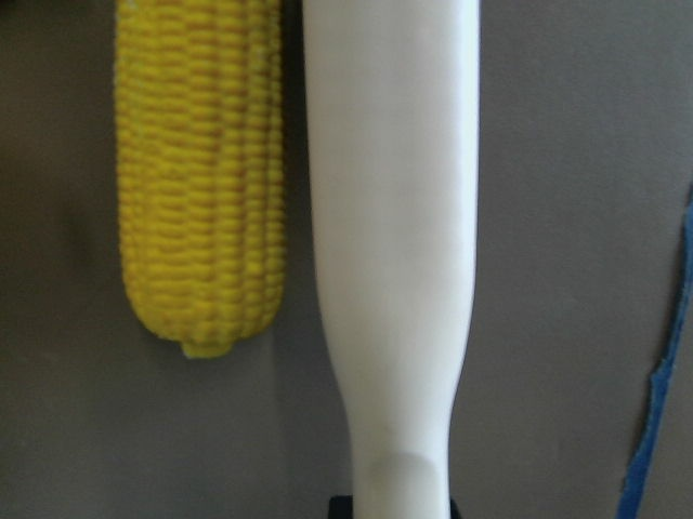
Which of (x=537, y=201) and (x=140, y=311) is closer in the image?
(x=140, y=311)

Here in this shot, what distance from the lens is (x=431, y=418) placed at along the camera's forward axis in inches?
4.43

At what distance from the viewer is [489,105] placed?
7.18 inches

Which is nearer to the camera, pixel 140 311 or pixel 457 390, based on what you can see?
pixel 140 311

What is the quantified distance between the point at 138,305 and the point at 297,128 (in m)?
0.082

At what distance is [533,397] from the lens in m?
0.215

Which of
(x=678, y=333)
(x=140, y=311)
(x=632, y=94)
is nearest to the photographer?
(x=140, y=311)

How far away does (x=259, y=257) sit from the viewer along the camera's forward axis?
15.3 cm

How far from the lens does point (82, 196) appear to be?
7.30 inches

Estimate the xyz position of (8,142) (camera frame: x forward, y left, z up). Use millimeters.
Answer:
(179, 122, 42)

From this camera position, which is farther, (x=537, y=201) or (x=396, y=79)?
(x=537, y=201)

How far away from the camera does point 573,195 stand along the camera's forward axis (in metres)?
0.192

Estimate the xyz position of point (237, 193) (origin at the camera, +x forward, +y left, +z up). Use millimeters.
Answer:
(144, 32, 19)

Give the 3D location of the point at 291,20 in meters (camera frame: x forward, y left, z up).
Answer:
(0.172, 0.019, 0.082)

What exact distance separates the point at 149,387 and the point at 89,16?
0.463 feet

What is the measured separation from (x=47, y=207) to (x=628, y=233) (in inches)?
8.77

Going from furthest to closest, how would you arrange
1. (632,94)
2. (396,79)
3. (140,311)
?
(632,94), (140,311), (396,79)

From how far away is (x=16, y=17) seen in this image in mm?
169

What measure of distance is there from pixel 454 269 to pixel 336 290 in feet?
0.087

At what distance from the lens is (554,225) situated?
0.195 metres

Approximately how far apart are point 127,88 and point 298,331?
10.9cm

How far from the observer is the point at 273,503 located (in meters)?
0.224

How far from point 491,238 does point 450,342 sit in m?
0.094
